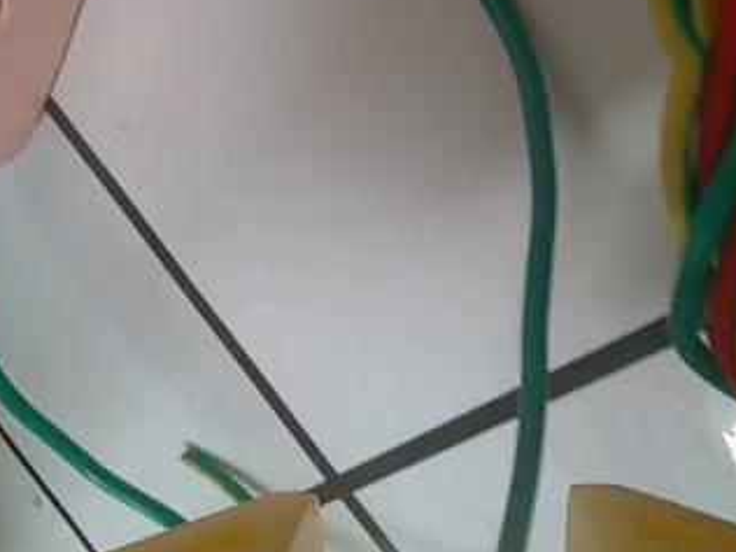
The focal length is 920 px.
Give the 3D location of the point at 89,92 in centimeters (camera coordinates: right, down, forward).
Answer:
(-4.6, -3.1, 15.5)

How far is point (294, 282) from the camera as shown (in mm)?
147

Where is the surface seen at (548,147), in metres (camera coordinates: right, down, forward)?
(0.021, -0.015, 0.107)

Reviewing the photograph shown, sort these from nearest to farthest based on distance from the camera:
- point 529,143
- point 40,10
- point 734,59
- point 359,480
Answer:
point 734,59 < point 529,143 < point 40,10 < point 359,480

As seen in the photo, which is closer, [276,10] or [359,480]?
[276,10]

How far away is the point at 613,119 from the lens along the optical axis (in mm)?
102

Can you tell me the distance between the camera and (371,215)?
131mm

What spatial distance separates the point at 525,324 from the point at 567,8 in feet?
0.137

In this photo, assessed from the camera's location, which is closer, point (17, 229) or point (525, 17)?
point (525, 17)

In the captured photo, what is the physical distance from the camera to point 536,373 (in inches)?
4.83

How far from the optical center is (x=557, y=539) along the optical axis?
139 mm

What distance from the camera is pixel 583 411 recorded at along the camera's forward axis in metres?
0.125

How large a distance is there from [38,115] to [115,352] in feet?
0.164

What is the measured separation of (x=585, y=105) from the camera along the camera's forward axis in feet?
0.339

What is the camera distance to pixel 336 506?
16.8cm

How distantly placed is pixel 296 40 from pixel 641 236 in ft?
0.173

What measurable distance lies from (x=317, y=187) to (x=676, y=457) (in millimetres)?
62

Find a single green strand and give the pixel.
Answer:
(539,327)
